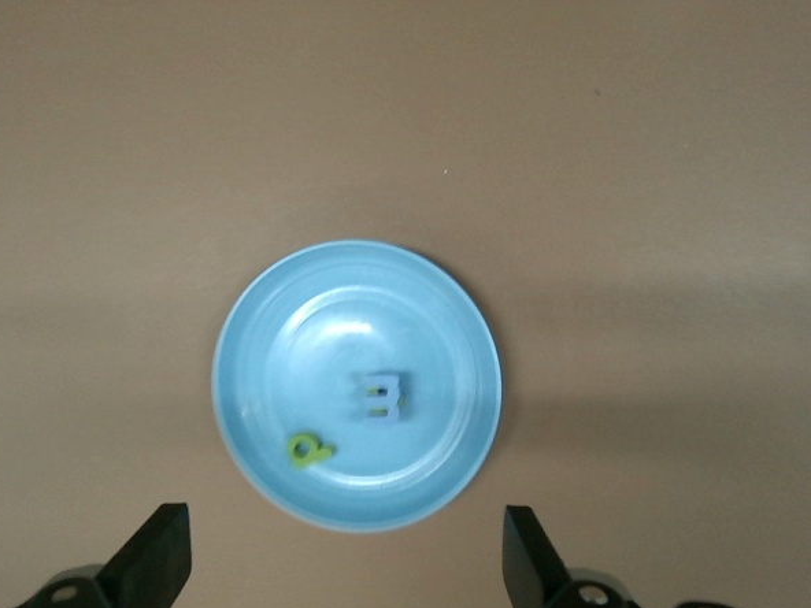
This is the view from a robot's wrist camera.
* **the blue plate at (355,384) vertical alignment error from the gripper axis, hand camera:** up 0.7 cm
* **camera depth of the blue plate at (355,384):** 38.3 cm
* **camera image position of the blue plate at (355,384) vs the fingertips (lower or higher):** higher
